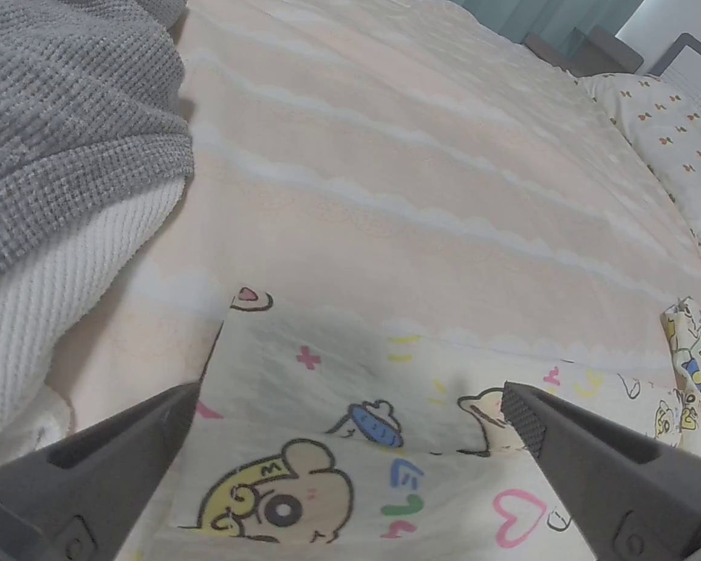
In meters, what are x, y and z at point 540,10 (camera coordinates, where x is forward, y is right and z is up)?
(0.888, 0.808, 1.096)

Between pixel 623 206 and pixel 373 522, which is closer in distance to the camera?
pixel 373 522

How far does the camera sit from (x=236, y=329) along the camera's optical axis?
0.321ft

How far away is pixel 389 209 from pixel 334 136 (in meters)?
0.062

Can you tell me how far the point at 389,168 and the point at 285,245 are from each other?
0.304 feet

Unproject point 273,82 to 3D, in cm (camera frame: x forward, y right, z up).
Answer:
(19.1, -5.5, 13.7)

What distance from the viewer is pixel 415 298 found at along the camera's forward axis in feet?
0.474

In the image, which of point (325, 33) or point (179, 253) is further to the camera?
point (325, 33)

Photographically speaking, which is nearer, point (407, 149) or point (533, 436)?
point (533, 436)

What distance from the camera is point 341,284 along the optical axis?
5.24 inches

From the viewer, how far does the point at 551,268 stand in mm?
196

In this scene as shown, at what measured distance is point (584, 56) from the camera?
938 millimetres

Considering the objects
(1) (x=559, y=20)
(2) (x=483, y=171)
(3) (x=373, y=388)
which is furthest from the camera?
(1) (x=559, y=20)

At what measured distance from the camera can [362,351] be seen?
113 mm

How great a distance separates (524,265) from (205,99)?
221 mm

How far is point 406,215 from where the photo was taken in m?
0.172

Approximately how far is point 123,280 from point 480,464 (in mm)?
142

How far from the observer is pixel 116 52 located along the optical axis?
7.9 centimetres

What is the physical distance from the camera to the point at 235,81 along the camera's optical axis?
0.176 m

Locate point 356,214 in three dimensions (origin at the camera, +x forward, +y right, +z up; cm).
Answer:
(15.9, 0.3, 3.4)

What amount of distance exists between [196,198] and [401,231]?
0.337 ft

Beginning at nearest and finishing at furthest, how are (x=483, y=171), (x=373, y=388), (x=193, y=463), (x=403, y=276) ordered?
1. (x=193, y=463)
2. (x=373, y=388)
3. (x=403, y=276)
4. (x=483, y=171)

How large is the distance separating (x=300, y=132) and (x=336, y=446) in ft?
0.542
